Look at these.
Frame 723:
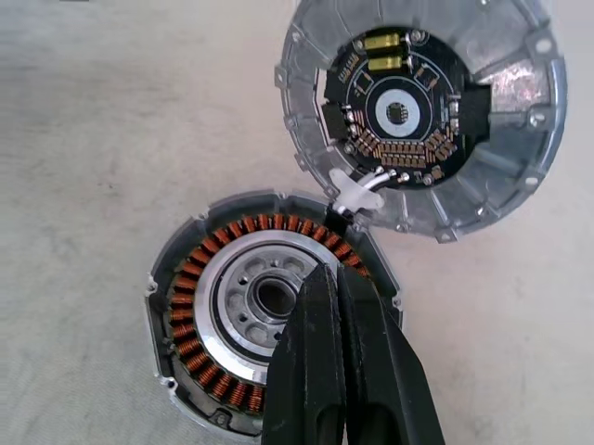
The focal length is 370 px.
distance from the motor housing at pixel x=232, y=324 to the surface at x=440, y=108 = 9 centimeters
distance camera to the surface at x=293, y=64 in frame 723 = 13 centimeters
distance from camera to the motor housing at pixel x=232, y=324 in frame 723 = 12 centimeters
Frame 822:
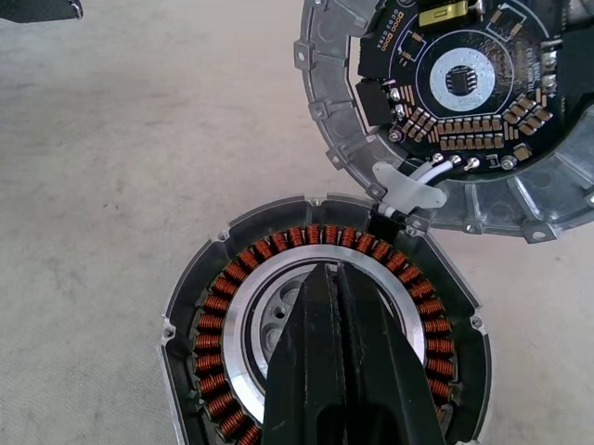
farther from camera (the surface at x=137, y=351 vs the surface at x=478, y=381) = The surface at x=137, y=351
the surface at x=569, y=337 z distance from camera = 13 centimeters
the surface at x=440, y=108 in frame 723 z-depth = 11 centimeters
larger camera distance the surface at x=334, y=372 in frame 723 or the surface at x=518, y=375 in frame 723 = The surface at x=518, y=375 in frame 723
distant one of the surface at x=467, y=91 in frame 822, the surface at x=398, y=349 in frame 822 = The surface at x=467, y=91 in frame 822
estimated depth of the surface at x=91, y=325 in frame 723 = 14 centimeters
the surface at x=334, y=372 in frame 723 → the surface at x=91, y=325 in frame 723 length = 12 centimeters
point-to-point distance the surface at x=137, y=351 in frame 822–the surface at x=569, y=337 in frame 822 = 15 centimeters
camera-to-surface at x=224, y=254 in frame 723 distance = 13 centimeters
